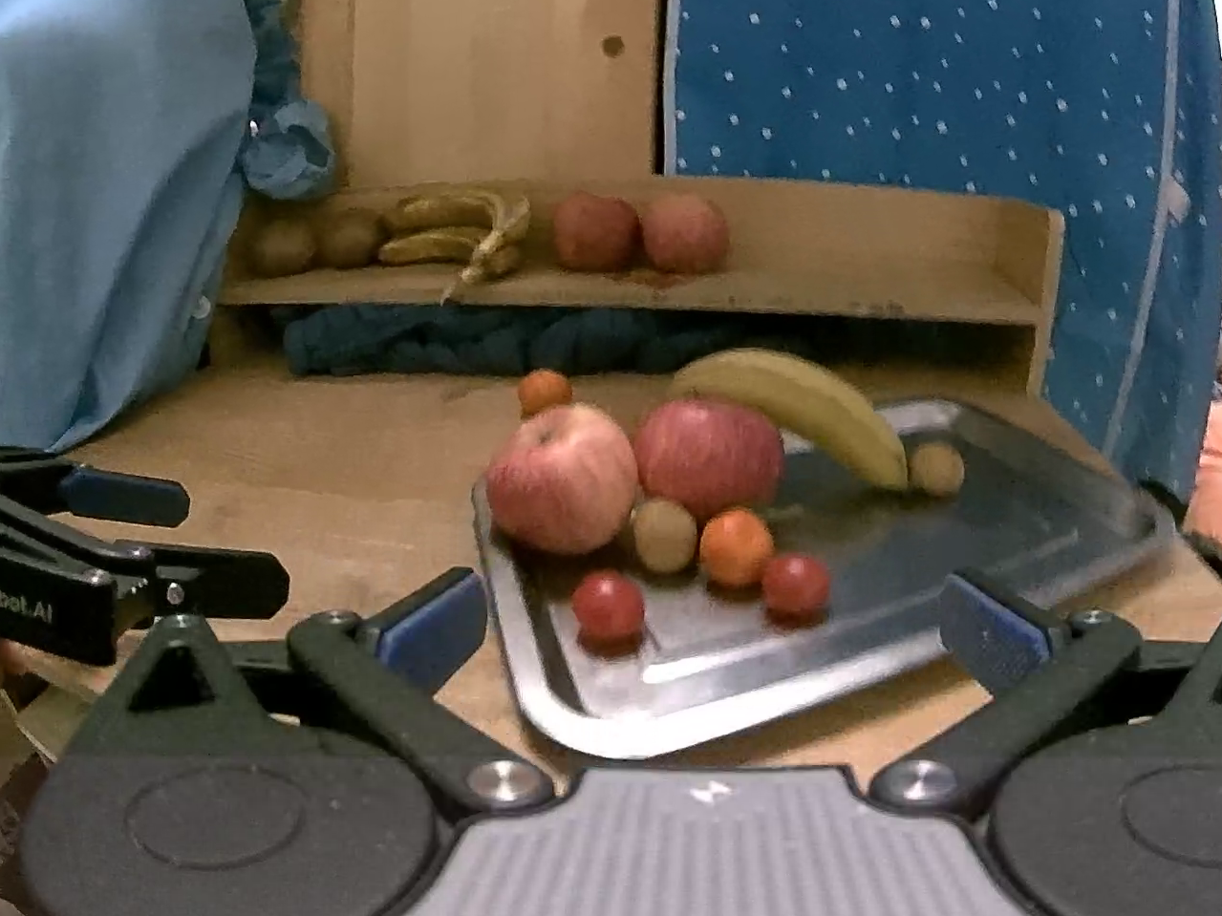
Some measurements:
the kiwi located at column 665, row 535 breadth: 1.0 inches
real distance the banana located at column 802, row 411 to the kiwi located at column 665, row 535: 3.8 inches
